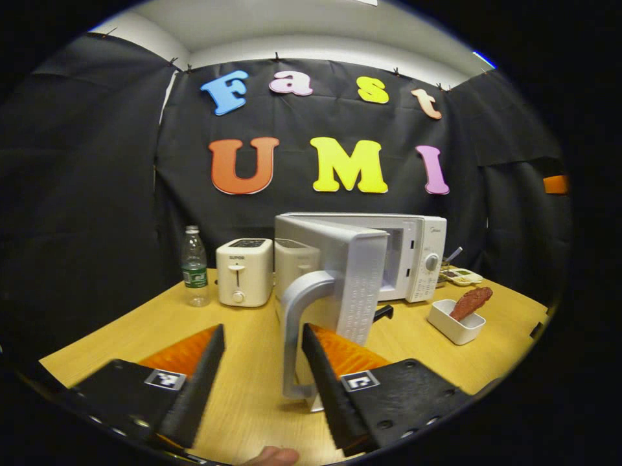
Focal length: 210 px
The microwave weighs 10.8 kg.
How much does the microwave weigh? 10.8 kg
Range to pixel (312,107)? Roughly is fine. about 32 inches
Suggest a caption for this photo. A gripper reaches towards a microwave on a wooden table beneath colourful letters on a black curtain.
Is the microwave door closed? No, the microwave door is open.
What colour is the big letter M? The letter M is yellow.
